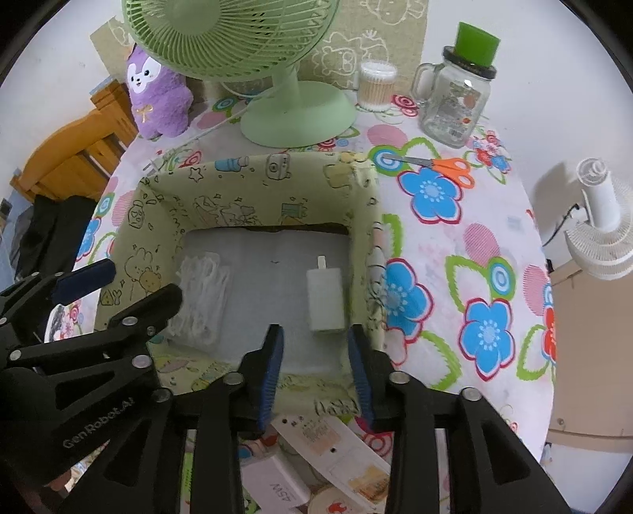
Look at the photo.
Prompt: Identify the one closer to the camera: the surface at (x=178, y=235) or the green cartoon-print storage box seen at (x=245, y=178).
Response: green cartoon-print storage box seen at (x=245, y=178)

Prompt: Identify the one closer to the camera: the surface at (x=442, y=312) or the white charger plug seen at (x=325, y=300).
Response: white charger plug seen at (x=325, y=300)

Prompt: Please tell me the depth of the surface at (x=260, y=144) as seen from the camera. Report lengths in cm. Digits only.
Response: 29.3

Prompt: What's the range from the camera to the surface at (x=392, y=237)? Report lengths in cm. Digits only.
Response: 23.5

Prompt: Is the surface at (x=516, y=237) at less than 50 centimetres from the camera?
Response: yes

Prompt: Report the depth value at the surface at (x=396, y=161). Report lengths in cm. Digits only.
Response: 27.1

